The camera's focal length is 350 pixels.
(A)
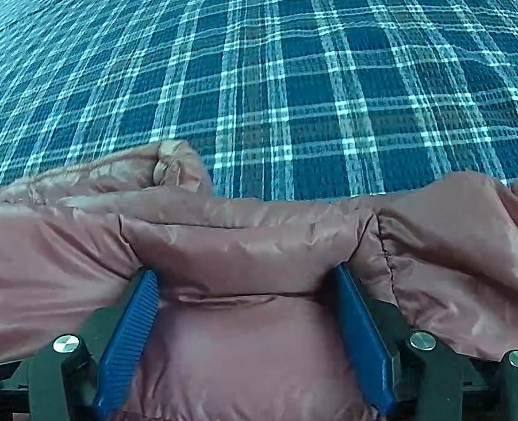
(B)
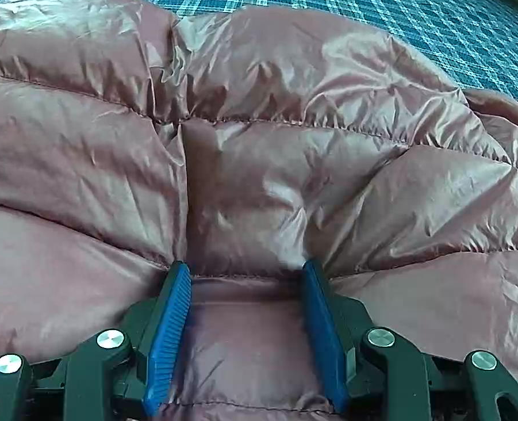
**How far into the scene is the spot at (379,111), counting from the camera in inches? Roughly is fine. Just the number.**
5

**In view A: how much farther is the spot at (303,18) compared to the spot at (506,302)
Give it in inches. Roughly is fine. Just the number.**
6

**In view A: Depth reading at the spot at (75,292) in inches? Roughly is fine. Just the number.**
5

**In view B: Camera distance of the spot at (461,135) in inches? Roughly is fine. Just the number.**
6

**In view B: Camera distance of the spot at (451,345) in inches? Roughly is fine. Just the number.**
4

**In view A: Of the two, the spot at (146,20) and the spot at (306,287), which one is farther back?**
spot at (146,20)

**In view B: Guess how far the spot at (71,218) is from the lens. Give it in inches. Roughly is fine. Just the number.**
5

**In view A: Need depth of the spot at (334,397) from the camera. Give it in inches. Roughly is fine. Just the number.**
4

